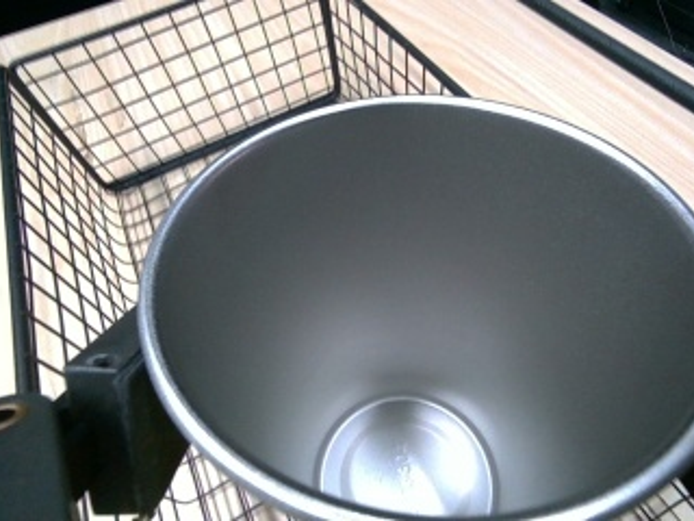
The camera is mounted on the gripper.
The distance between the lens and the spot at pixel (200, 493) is 7 inches.
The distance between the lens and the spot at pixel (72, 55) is 14 inches.
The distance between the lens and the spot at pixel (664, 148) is 9 inches.
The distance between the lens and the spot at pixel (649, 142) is 9 inches.
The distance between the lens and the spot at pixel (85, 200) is 10 inches.
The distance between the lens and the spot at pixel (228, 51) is 13 inches.
